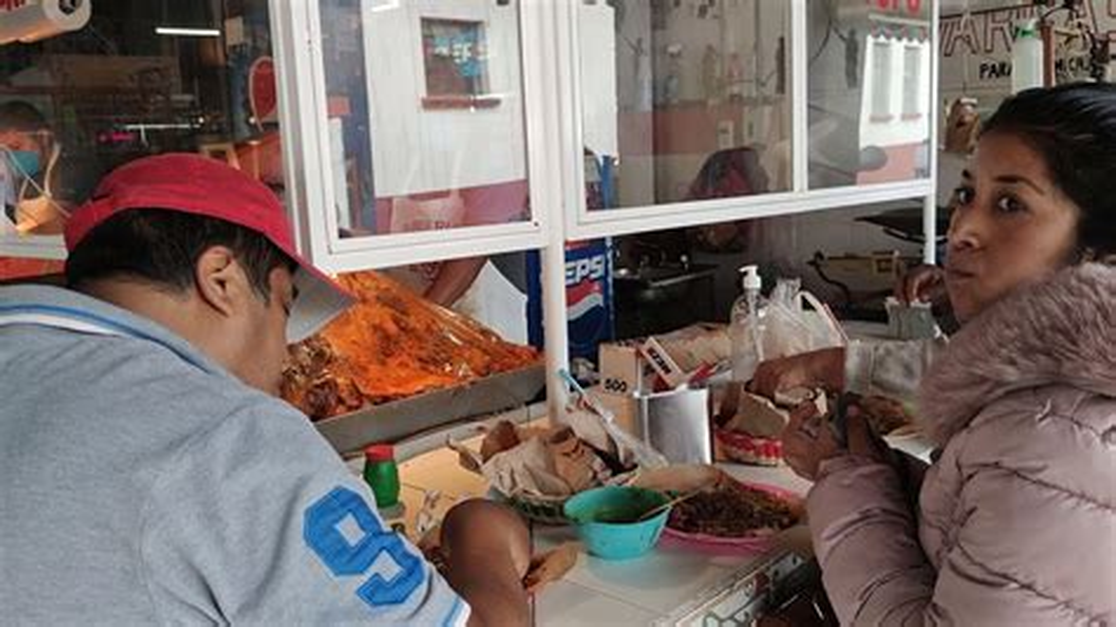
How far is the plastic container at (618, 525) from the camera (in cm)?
123.4
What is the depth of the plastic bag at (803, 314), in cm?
185.3
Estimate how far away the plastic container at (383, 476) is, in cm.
143.5
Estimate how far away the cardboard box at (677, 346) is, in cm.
177.2
